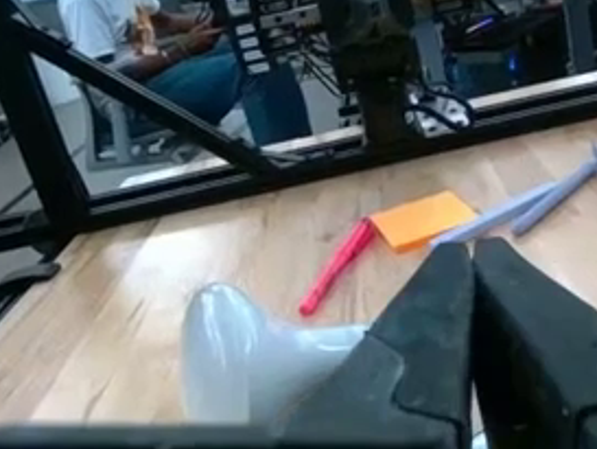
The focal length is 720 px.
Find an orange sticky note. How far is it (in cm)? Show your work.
Pixel: (416, 220)
Edge pixels: (382, 234), (467, 206)
Size in the image = √((467 − 382)² + (234 − 206)²) = 89 px
Physical size ≈ 7.4 cm
Distance from the camera = focal length × physical size ÷ size in the image = 720 × 7.4 ÷ 89 = 59.9 cm
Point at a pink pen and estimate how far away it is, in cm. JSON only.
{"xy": [364, 231], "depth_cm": 58.7}
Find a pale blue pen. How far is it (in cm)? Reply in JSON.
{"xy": [519, 204], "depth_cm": 56.6}
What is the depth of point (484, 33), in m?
2.75
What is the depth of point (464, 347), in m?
0.07
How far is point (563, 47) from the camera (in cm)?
289.0
